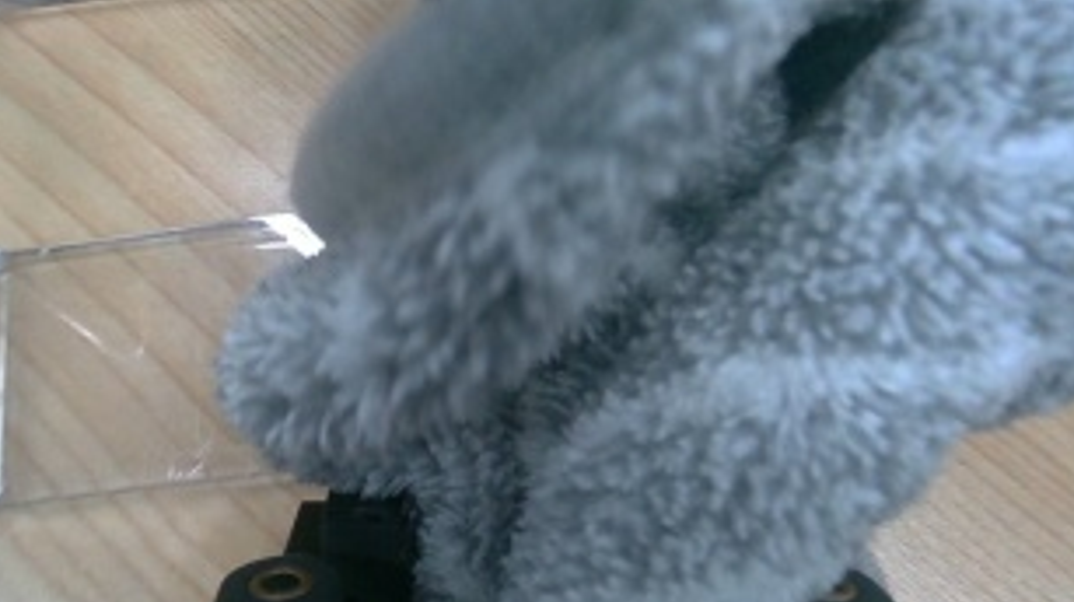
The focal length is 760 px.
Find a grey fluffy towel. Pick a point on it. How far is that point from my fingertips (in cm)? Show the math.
Where the fingertips would meet: at (496, 460), depth: about 11.2 cm
Grey fluffy towel: at (753, 236), depth: about 6.5 cm
Ahead = object depth - fingertip depth = 6.5 - 11.2 = -4.7 cm
Right of the fingertips: about 1.8 cm
Down from the fingertips: about -2.2 cm
Straight-line distance = sqrt(ahead^2 + right^2 + down^2) = sqrt((-4.7)^2 + 1.8^2 + (-2.2)^2) = 5.5 cm
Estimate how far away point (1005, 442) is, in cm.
12.2
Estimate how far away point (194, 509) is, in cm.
12.4
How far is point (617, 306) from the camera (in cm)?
7.2
